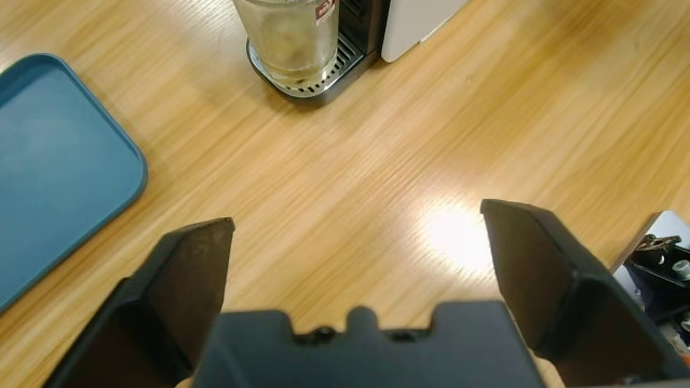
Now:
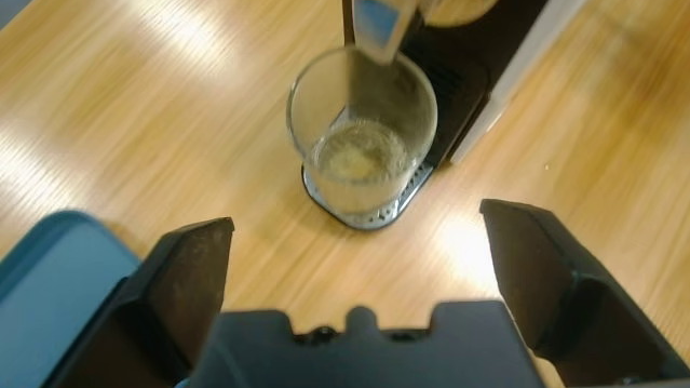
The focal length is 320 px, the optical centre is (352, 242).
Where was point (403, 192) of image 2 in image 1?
[333, 69]
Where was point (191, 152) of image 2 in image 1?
[157, 22]
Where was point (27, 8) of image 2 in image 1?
out of view
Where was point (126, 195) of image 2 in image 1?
[96, 50]
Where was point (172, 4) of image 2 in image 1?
out of view
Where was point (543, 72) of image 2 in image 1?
[481, 0]
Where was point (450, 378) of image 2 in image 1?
on the gripper
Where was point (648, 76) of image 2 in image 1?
[574, 17]
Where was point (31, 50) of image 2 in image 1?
out of view
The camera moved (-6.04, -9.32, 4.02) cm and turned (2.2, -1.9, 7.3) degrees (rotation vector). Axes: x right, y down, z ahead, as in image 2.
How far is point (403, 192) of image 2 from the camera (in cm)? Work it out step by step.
Match in image 1: (333, 69)
Lens distortion: small
With the camera's turn undone = (333, 69) rotated by (-2.2, 1.9, -7.3) degrees = (323, 88)
Disparity in y = 88 − 192 = -104 px
Pixels from centre = 88 − 242 = -154 px
Depth = (focal length × move down − pixels from centre × move ahead) / disparity = (320 × (-9.32) − (-154) × 4.02) / (-104) = (-2982.4 − (-619.08)) / (-104) = -2363.32 / (-104) = 22.7 cm
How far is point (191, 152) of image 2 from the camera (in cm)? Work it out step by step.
Match in image 1: (157, 22)
Lens distortion: small
With the camera's turn undone = (157, 22) rotated by (-2.2, 1.9, -7.3) degrees = (151, 68)
Disparity in y = 68 − 152 = -84 px
Pixels from centre = 68 − 242 = -174 px
Depth = (focal length × move down − pixels from centre × move ahead) / disparity = (320 × (-9.32) − (-174) × 4.02) / (-84) = (-2982.4 − (-699.48)) / (-84) = -2282.92 / (-84) = 27.2 cm
